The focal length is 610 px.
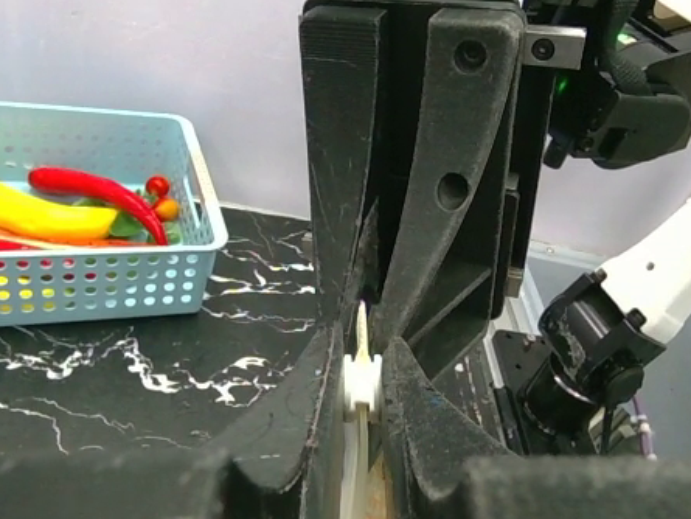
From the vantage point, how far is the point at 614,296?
45.5cm

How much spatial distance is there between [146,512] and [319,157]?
0.458 ft

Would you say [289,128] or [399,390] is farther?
[289,128]

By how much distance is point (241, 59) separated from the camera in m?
0.62

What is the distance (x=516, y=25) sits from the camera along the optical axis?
0.15m

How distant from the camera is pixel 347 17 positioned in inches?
6.07

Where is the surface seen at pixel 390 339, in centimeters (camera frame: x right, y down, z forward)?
(1.1, 2.0, 15.3)

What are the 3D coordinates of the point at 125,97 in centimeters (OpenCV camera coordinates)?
(-22.9, -16.9, 64.5)

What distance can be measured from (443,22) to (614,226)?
2.333 feet

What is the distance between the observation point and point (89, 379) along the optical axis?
0.46 meters

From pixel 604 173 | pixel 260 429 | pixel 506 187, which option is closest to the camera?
pixel 260 429

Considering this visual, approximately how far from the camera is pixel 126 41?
24.07 inches

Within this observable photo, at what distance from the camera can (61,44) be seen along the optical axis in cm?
61.3

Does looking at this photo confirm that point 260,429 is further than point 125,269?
No

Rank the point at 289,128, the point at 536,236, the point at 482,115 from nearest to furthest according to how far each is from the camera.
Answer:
1. the point at 482,115
2. the point at 289,128
3. the point at 536,236

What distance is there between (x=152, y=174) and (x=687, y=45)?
20.53 inches

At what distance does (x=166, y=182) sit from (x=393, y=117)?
498 millimetres

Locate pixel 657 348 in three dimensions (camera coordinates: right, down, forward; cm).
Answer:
(23.7, 6.8, 44.9)

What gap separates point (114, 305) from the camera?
1.624 ft

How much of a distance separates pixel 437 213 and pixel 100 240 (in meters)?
0.47

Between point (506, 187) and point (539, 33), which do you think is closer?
point (539, 33)

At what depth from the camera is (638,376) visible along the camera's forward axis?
46.6 cm
